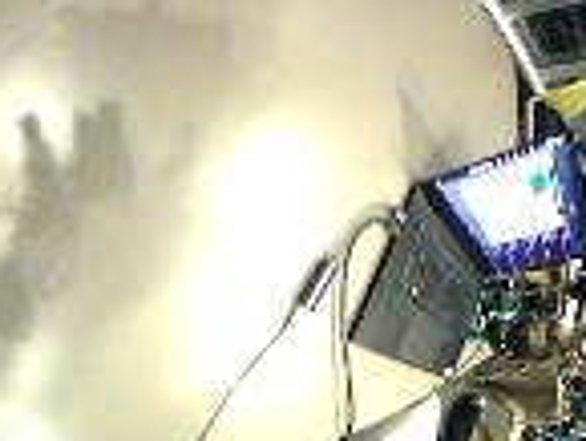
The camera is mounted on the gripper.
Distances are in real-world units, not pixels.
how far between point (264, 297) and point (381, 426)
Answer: about 45.5in
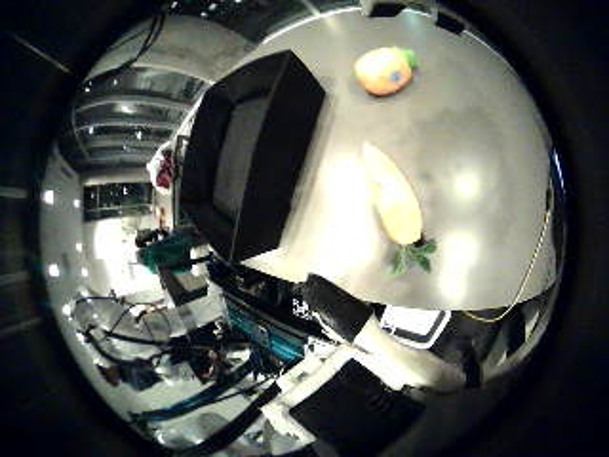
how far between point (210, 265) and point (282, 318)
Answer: about 53.8in
